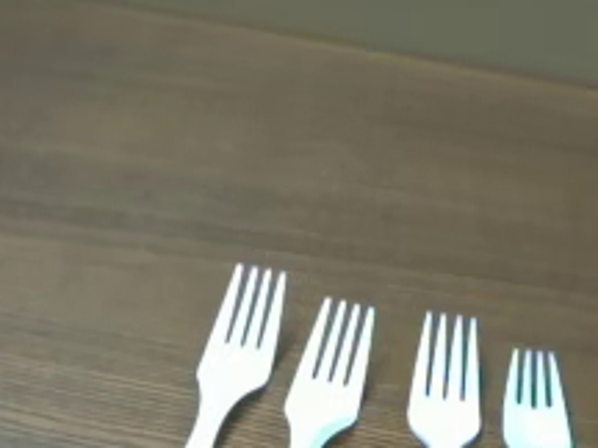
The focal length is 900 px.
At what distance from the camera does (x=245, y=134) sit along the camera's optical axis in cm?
51.1

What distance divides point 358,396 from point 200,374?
0.198 ft

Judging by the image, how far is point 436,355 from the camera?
36.5cm

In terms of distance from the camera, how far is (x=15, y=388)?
0.339 meters

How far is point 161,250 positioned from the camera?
415mm

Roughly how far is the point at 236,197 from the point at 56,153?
0.098 m

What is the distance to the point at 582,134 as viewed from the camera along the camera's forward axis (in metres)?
0.545

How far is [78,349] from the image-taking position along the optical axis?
0.358 m

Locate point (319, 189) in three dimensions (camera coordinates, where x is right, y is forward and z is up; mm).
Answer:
(12, 467, 18)

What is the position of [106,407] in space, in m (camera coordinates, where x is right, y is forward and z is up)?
(-0.068, 0.333, -0.067)

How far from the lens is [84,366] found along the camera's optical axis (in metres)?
0.351

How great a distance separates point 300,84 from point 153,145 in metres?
0.117

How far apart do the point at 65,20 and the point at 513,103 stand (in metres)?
0.299

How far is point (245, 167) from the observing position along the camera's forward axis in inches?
18.89

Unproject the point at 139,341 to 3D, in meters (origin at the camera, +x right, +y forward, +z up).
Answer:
(-0.061, 0.364, -0.047)

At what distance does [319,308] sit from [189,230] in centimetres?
8.0

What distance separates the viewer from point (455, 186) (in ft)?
1.572
